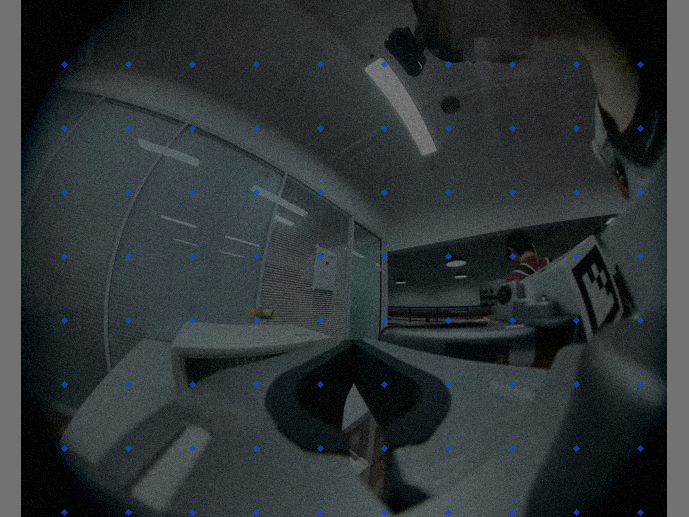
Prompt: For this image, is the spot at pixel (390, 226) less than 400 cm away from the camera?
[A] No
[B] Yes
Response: [B]

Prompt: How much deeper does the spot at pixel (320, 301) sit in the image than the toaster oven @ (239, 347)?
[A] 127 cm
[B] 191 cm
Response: [A]

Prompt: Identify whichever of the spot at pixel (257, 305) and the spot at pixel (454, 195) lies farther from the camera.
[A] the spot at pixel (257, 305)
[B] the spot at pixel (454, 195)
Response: [B]

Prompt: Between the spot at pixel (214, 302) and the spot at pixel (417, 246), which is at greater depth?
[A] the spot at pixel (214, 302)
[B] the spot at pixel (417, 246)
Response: [B]

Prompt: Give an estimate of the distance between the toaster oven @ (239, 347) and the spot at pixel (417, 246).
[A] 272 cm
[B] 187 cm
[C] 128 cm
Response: [A]

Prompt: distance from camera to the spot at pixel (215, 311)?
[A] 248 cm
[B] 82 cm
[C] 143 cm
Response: [B]

